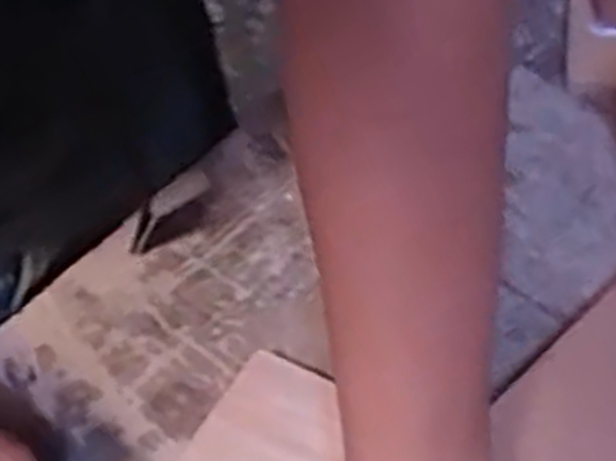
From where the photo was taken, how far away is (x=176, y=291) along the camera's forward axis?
20.36 inches

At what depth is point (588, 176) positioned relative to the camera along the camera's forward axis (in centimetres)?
53.8

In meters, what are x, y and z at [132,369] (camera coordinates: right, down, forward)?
(-0.085, 0.070, 0.490)

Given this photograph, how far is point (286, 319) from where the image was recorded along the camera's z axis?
502 mm

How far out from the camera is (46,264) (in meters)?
0.522

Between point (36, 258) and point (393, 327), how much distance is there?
0.820 feet

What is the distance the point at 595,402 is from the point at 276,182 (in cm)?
21.9

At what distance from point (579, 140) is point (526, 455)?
21.1cm

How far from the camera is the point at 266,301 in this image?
0.510 metres

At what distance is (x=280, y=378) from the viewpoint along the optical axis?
1.495 feet

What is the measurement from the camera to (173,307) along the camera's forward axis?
511 millimetres

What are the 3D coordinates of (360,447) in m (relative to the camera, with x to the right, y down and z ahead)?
(0.019, 0.078, 0.345)

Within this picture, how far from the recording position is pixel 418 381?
32.9 cm

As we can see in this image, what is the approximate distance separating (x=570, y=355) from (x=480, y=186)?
16.1cm

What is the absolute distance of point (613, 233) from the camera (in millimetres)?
516

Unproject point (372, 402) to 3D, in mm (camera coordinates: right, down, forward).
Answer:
(23, 60, 336)
